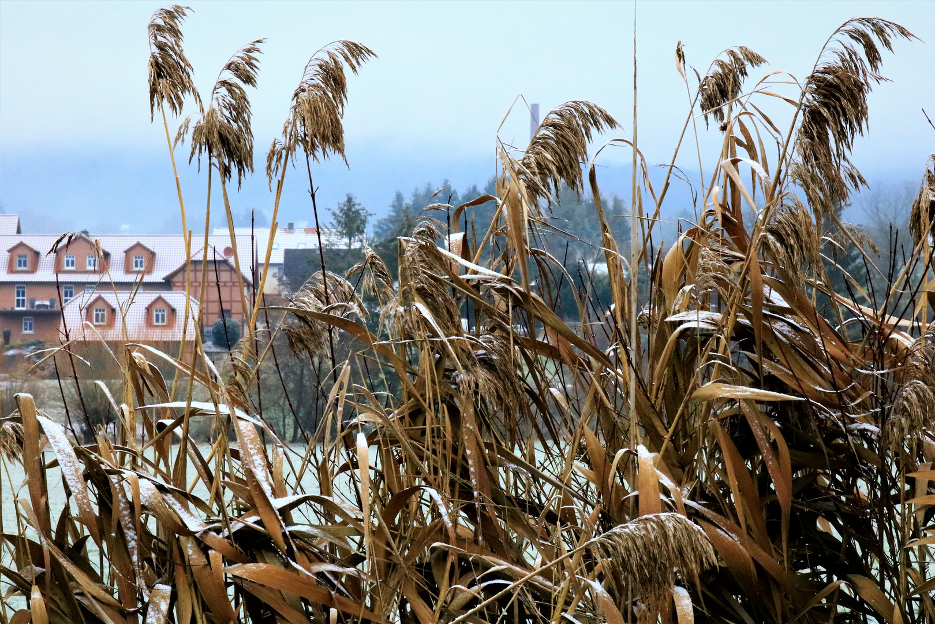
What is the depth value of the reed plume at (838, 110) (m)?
1.76 m.

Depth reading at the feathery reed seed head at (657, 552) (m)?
1.49 m.

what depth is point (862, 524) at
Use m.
1.91 m.

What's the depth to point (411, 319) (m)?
1.74 m.

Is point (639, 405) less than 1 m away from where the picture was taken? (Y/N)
N.

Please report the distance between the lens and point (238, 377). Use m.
1.89 m.

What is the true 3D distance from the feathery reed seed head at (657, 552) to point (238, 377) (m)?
0.82 m.

